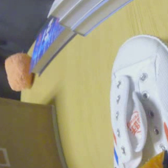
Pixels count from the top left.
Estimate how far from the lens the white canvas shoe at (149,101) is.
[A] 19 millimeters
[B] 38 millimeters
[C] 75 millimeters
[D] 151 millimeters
D
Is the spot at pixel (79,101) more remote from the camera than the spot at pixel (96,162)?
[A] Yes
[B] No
A
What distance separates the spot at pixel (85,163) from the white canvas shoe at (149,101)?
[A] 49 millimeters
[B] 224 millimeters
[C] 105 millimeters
B
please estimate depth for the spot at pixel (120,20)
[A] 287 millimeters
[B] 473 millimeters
A
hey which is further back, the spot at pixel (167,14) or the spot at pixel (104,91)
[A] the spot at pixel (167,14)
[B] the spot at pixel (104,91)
B
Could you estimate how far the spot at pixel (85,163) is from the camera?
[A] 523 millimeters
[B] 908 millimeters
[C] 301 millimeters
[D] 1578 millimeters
C
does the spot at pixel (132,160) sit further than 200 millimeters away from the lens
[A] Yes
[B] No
B
